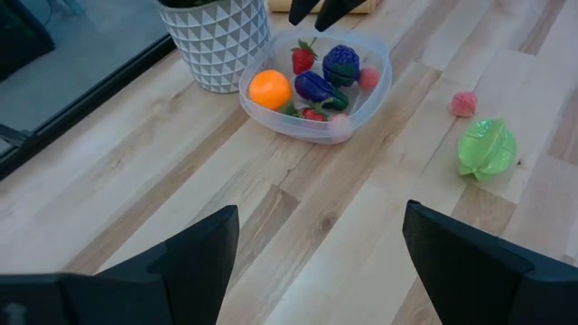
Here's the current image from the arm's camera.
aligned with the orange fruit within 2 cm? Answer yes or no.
No.
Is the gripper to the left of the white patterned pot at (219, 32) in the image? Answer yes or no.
No.
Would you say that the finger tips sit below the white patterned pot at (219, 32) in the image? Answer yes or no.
Yes.
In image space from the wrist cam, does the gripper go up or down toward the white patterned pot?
up
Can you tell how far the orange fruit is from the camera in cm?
34.6
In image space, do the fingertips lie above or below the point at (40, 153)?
Below.
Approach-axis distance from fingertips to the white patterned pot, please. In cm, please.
28.2
